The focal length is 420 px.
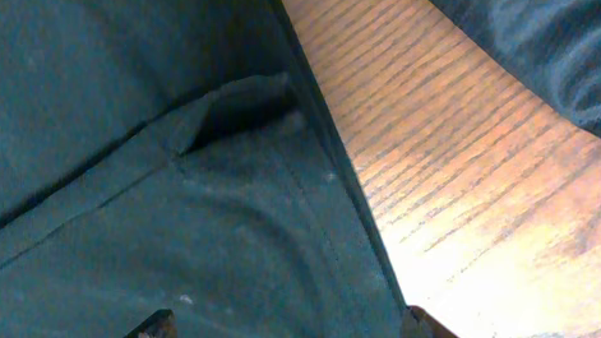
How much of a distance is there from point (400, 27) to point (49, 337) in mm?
196

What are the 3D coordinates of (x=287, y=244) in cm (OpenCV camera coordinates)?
(-0.5, 3.1, 16.9)

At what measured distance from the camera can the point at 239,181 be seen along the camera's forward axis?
0.166m

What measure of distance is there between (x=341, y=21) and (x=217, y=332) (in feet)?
0.447

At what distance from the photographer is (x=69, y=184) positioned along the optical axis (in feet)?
0.549

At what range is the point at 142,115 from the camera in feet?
0.538

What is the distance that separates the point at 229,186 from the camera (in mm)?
167

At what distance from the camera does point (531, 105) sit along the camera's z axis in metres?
0.161

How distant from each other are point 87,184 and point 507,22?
0.169m

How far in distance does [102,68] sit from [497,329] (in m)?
0.192

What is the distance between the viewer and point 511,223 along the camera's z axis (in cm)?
16.6

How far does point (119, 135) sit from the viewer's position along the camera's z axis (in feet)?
0.541

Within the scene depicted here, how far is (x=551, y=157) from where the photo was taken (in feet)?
0.535

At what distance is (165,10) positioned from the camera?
16.0 cm

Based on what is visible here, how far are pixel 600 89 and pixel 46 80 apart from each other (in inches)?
8.16

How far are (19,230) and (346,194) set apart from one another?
13.9 centimetres

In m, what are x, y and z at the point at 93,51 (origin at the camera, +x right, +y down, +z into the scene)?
(-0.081, -0.046, 0.162)

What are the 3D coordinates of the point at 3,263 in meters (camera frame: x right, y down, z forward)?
(-0.129, 0.041, 0.171)
